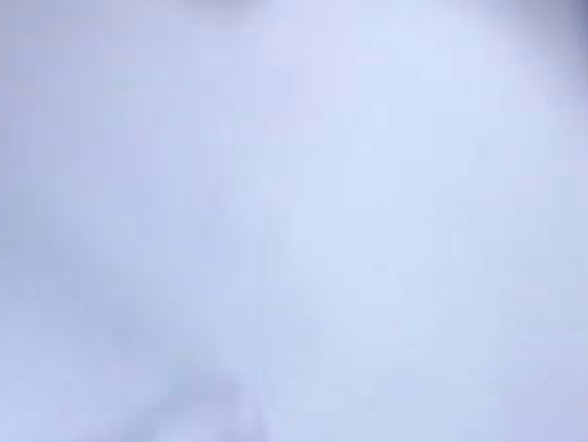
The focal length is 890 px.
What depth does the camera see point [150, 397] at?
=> 21.6 centimetres
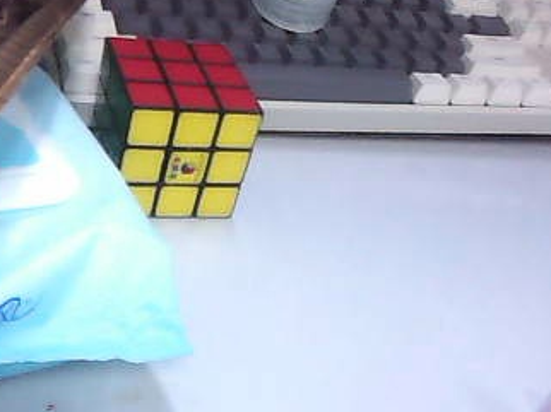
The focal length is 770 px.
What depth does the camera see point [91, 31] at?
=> 37.7 centimetres
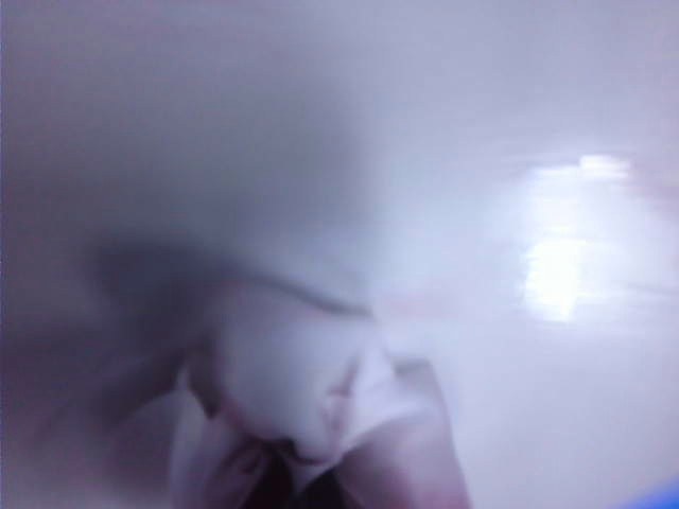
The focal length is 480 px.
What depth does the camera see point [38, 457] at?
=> 10.7 centimetres
